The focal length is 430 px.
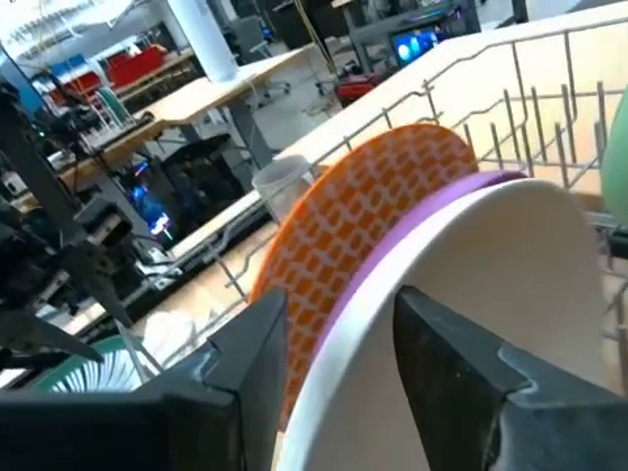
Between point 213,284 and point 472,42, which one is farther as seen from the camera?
point 472,42

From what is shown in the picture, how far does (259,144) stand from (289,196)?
1.997 metres

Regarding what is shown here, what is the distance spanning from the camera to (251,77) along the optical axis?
2.207 meters

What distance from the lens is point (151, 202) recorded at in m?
3.031

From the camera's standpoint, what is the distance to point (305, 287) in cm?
19.9

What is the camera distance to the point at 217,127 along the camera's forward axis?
9.566ft

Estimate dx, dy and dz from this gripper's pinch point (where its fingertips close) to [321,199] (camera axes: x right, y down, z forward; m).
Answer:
(-0.004, -0.035, 0.089)

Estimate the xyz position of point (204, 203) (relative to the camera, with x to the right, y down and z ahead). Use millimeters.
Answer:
(-782, -229, 3008)

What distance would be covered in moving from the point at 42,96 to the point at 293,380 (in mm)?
3701

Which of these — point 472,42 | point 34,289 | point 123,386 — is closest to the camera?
point 34,289

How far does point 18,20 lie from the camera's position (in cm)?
412.1

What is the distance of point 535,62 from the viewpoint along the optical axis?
35.42 inches

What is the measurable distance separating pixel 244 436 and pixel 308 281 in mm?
140

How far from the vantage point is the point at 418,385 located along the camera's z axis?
0.092 m

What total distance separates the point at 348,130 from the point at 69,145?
5.557ft

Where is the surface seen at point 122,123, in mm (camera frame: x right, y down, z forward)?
(-1134, -661, 2462)

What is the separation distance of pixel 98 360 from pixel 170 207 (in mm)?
2913

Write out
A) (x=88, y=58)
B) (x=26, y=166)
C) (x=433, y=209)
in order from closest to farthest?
(x=433, y=209) < (x=26, y=166) < (x=88, y=58)

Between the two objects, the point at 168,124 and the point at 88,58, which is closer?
the point at 168,124

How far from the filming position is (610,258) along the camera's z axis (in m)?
0.400

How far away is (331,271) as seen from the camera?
203 millimetres

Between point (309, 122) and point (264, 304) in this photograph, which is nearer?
point (264, 304)

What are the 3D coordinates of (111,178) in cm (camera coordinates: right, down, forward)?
(-104.7, -29.5, 215.6)

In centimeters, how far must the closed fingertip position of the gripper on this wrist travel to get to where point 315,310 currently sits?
9.3

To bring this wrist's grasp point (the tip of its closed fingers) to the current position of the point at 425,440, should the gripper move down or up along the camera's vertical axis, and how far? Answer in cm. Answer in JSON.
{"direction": "down", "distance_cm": 2.5}

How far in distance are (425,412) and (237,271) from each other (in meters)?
0.629

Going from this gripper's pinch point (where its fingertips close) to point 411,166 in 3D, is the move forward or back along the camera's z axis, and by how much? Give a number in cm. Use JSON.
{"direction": "forward", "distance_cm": 11.5}
